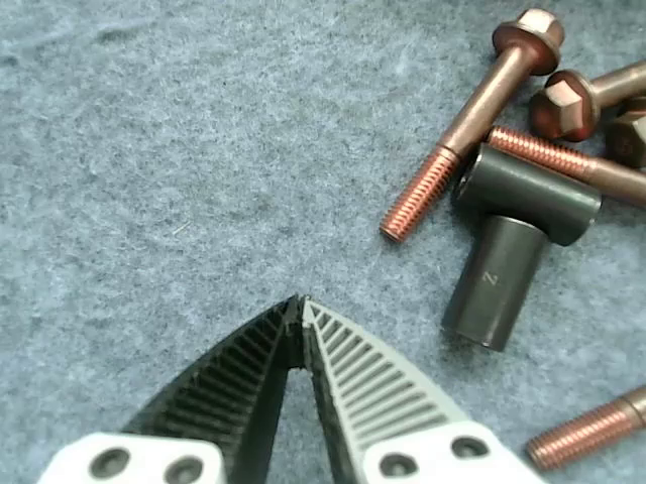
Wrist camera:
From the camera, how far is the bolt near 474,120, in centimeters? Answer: 12.9 centimeters
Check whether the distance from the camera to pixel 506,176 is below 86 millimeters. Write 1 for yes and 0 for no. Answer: 0
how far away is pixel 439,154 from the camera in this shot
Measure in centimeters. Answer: 13.0 centimeters
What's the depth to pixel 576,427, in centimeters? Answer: 12.5 centimeters
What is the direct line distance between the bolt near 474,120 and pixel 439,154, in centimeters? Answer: 1.4 centimeters
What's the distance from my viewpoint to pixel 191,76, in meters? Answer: 0.144 meters
